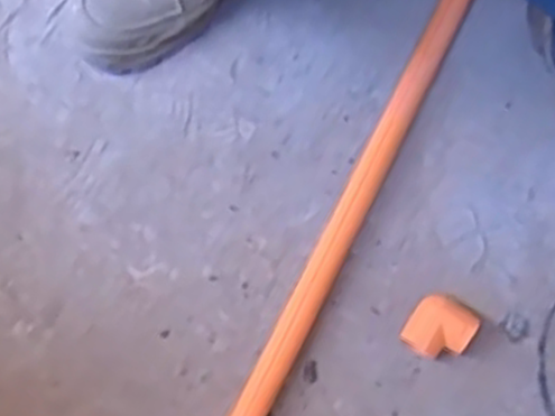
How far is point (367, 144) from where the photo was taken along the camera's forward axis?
77.9 cm

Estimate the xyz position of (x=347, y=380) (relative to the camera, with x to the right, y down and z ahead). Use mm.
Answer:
(57, 142, 742)

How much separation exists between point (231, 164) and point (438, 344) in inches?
9.36

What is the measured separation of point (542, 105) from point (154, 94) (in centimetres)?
35.1

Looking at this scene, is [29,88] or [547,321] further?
[29,88]

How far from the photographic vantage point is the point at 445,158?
793 millimetres

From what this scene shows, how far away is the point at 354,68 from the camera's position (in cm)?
81.8

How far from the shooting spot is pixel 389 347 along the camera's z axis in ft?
2.452

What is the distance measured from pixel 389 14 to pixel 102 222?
32.2 centimetres

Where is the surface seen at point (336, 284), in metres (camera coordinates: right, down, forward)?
(0.050, 0.064, 0.755)

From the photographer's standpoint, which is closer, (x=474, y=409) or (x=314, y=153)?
(x=474, y=409)

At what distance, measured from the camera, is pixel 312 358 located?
747 millimetres

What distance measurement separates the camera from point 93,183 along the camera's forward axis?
802mm

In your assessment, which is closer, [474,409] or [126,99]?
[474,409]

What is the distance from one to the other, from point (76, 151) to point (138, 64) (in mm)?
96

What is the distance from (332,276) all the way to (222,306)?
0.097 m

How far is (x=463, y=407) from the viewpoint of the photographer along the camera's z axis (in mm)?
720

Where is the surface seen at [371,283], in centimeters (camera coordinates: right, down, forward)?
(8.0, 6.4, 76.1)

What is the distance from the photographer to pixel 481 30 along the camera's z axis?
2.676ft

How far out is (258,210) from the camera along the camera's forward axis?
2.569ft

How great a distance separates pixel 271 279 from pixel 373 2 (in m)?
0.276
